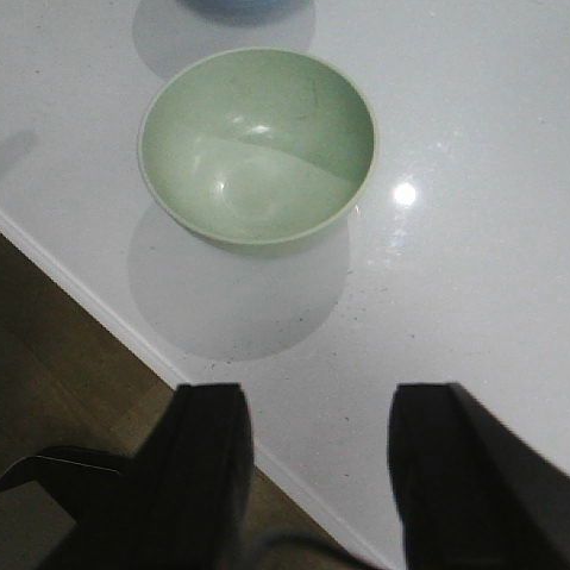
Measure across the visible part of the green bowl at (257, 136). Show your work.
Actual size ≈ 12.7 cm
Edges: (139, 146), (373, 146)
Apparent size = 373 − 139 = 234 px
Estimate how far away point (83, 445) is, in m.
1.082
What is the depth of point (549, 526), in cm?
7.0
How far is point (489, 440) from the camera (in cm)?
8.8
